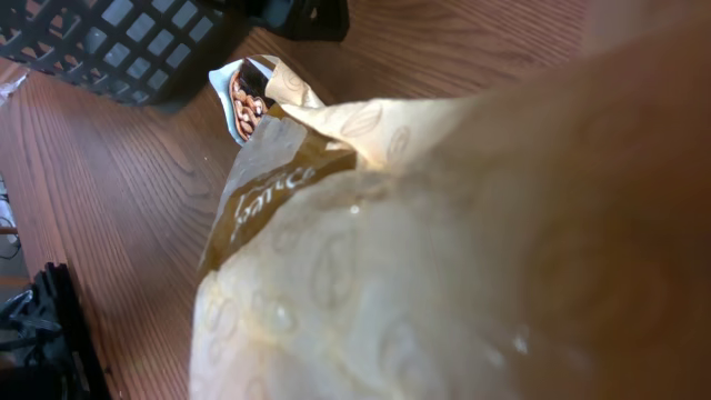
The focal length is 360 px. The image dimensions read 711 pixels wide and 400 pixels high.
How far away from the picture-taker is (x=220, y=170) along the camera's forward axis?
380 mm

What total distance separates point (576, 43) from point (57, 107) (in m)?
0.699

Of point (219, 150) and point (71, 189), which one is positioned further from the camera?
point (71, 189)

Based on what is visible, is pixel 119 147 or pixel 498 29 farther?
pixel 119 147

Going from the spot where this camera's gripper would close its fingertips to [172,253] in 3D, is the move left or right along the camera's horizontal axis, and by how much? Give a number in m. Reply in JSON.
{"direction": "left", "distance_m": 0.187}

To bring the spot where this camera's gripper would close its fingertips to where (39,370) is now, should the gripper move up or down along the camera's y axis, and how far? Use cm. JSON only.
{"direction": "down", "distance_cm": 12.6}

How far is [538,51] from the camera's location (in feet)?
0.922

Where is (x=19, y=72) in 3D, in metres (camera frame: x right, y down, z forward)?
(-0.588, -0.222, 0.632)

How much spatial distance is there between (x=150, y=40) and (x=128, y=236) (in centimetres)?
21.5

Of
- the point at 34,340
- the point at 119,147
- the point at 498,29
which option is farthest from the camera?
the point at 119,147

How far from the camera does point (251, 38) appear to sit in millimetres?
419

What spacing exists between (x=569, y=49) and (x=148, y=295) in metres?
0.446

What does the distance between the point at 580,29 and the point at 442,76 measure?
0.106 m

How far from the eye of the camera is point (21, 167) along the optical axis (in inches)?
21.79

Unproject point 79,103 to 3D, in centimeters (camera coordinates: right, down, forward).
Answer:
(-41.1, -14.3, 53.8)

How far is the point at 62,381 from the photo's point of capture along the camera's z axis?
34.3 cm

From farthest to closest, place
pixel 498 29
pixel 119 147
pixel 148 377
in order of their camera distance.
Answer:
pixel 119 147, pixel 148 377, pixel 498 29

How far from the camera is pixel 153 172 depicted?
42.3 cm

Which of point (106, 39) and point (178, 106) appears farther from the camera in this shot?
point (178, 106)

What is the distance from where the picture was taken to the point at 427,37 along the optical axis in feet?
1.067

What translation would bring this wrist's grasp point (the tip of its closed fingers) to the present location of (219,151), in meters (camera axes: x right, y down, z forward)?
(-0.143, -0.085, 0.294)

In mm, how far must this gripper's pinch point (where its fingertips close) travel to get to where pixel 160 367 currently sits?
332

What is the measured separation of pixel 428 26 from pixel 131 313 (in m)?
0.413

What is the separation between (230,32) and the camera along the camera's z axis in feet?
1.305

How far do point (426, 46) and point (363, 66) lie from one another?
0.060m

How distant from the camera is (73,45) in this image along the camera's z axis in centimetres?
30.9

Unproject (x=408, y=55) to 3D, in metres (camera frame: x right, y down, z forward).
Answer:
(0.051, -0.131, 0.328)
